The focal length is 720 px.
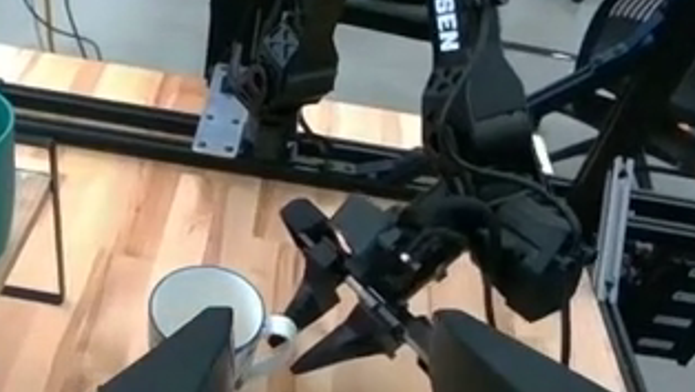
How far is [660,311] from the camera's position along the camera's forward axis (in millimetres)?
940

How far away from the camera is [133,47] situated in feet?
7.661

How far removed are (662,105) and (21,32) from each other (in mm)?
2248

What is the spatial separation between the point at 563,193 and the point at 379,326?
42.0 cm

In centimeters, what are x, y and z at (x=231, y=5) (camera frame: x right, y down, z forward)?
(-18.9, -30.7, 115.1)

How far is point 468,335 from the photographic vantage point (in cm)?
9.6

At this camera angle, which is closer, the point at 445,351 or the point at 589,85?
the point at 445,351

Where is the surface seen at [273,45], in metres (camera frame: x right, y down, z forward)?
(-0.073, -0.146, 0.696)

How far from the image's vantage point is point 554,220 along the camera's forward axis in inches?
20.58

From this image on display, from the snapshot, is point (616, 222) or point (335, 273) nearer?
point (335, 273)

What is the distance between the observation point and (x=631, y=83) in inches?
29.20

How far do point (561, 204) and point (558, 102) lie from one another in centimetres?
28.2

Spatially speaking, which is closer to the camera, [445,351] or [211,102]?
[445,351]

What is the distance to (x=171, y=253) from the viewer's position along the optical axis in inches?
27.35

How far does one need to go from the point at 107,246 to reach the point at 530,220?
15.60 inches

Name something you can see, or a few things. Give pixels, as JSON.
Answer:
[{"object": "floral mug", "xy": [193, 297]}]

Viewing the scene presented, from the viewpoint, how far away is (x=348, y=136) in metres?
0.896

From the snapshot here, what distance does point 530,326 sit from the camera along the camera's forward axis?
0.735 metres
